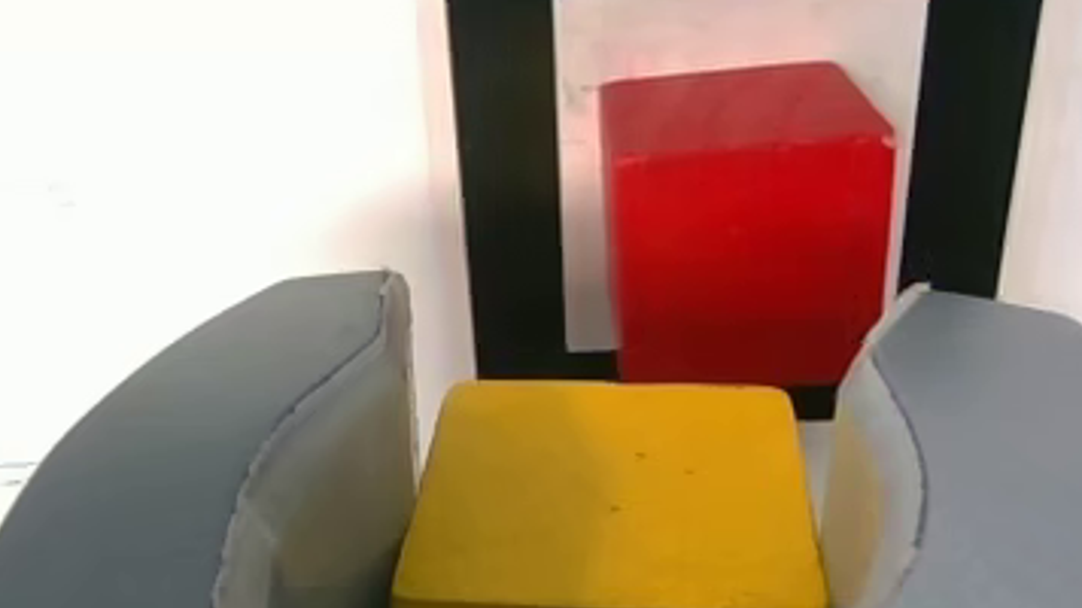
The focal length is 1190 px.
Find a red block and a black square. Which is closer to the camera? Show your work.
Red block: at (755, 232), depth: about 17.3 cm
Black square: at (499, 123), depth: about 21.1 cm
Comparison: 17.3 < 21.1
Closer to the camera: red block
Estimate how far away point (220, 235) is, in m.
0.227
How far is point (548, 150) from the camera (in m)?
0.213
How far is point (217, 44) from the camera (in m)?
0.208
